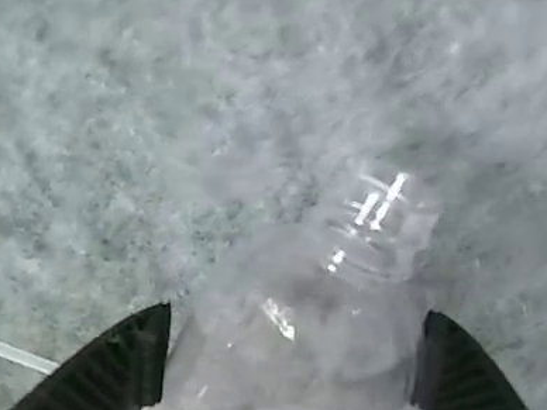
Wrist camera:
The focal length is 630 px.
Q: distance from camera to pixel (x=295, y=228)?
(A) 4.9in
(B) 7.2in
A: A
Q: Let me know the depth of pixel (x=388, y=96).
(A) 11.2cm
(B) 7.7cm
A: A
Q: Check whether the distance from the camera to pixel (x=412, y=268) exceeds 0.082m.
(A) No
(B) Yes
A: B
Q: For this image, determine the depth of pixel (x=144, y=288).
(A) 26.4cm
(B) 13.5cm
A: B
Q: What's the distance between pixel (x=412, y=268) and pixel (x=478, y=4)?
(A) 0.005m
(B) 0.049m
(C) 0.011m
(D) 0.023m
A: B
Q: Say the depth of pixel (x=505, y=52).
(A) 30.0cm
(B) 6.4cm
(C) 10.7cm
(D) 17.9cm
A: C
